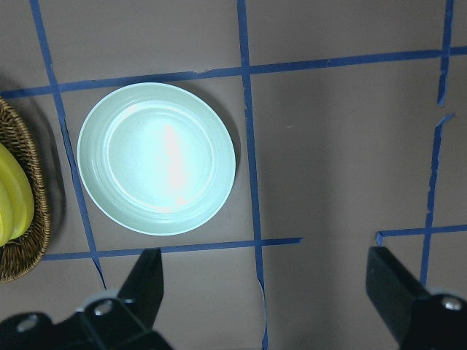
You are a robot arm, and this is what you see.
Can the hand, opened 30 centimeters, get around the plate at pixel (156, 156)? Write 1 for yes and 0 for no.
1
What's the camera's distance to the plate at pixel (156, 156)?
Approximately 44 centimeters.
